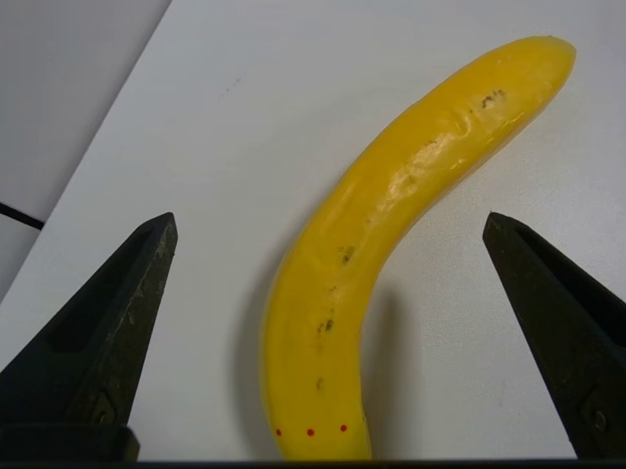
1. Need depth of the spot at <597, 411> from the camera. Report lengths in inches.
3 in.
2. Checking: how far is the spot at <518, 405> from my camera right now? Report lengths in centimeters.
17 cm.
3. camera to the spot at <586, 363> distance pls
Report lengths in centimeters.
Maybe 8 cm.
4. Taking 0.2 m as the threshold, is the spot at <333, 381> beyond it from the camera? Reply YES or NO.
NO
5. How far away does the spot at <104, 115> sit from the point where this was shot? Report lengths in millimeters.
216 mm.
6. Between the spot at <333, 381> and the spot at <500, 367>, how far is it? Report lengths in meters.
My estimate is 0.08 m.
